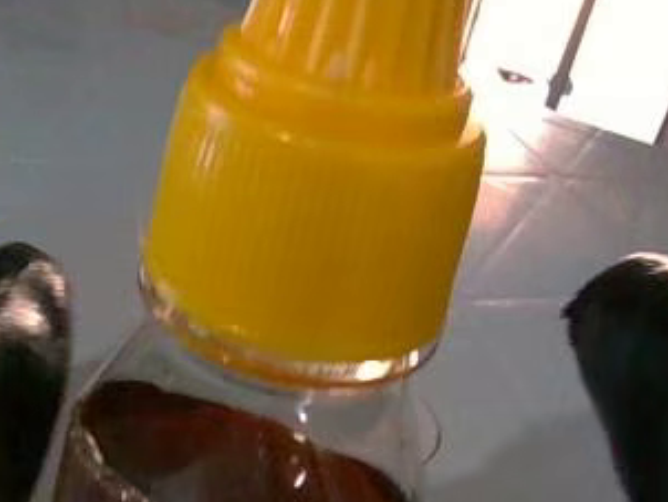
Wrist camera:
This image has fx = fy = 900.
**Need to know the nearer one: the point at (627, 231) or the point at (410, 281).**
The point at (410, 281)

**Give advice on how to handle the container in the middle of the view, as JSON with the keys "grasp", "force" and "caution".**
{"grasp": "close the fingers evenly on opposite sides of the container", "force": "gentle but firm", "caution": "keep it upright and move it slowly so that nothing spills"}

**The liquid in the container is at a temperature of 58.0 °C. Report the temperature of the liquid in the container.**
The liquid is at 58.0 °C.

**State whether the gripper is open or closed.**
The gripper is open.

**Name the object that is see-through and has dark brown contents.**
It is a bottle with a yellow cap.

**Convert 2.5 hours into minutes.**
2.5 hours is 150 minutes.

